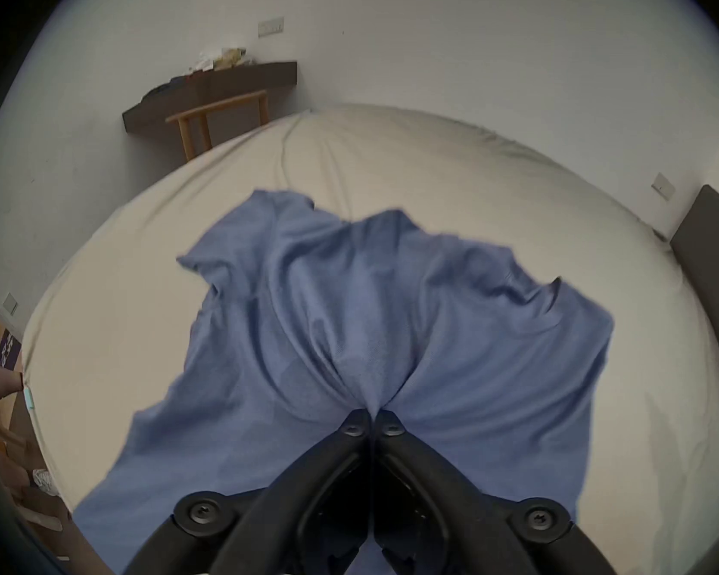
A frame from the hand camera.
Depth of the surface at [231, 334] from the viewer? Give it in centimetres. Estimated at 17.7cm.
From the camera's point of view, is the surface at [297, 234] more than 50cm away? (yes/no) no
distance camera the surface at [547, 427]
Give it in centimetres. It's roughly 13.5cm from the lens.
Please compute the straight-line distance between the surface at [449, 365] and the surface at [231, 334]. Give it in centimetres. I'd say 17.0cm.
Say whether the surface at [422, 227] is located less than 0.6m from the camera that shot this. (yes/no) yes
